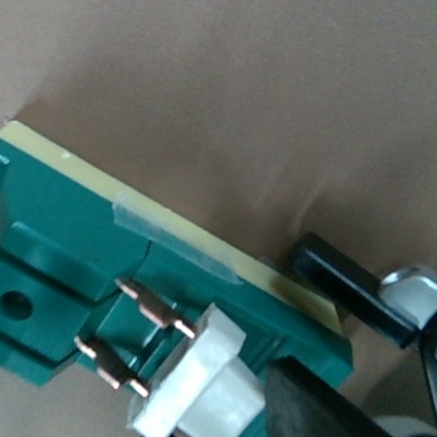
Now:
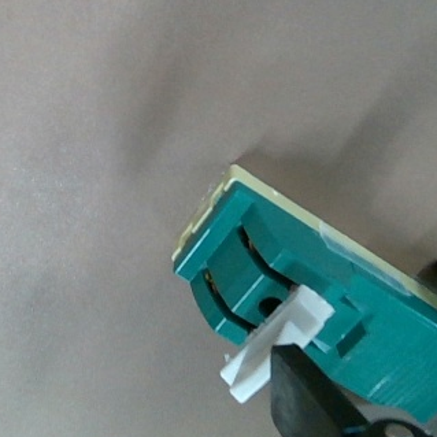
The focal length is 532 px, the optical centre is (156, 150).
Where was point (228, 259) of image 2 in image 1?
out of view
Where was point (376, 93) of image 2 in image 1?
[181, 14]
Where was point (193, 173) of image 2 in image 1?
out of view
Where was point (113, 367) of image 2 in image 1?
out of view
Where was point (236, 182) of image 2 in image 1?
out of view
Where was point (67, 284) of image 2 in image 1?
out of view
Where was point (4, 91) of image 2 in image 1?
out of view
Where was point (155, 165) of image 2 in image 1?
out of view
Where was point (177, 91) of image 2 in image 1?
out of view
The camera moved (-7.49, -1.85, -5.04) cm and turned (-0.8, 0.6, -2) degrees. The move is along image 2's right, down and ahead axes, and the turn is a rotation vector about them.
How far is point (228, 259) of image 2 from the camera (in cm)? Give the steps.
In image 1: out of view, so can't triangulate
Estimated depth ≈ 18.9 cm
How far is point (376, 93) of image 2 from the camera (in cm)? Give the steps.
In image 1: (181, 14)
Lens distortion: small
With the camera's turn undone = (181, 14) rotated by (0.8, -0.6, 2) degrees = (180, 7)
Shift in x = 180 − 376 = -196 px
Pixels from centre = 180 − 156 = 24 px
Depth = (focal length × move right − pixels from centre × move ahead) ÷ shift = (532 × (-7.49) − 24 × (-5.04)) ÷ (-196) = (-3984.68 − (-120.96)) ÷ (-196) = -3863.72 ÷ (-196) = 19.7 cm
